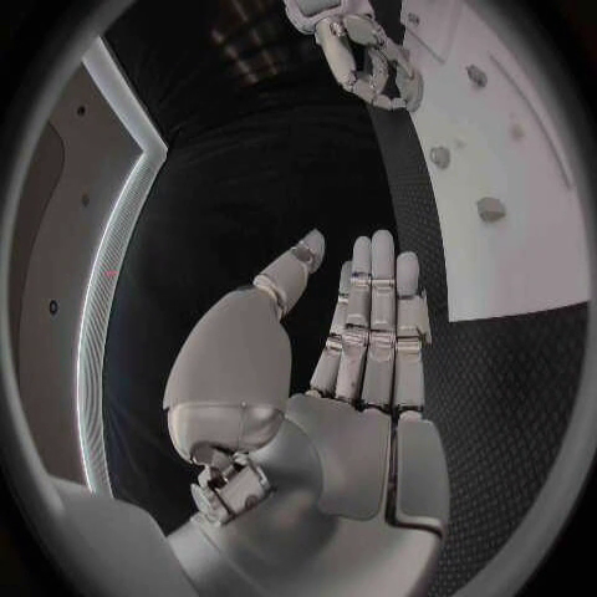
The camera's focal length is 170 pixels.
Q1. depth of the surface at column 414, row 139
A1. 20 cm.

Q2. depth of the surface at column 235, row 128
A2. 103 cm.

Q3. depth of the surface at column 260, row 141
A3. 92 cm.

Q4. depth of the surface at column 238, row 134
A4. 100 cm.

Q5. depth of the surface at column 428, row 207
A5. 19 cm.

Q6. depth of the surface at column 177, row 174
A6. 100 cm.

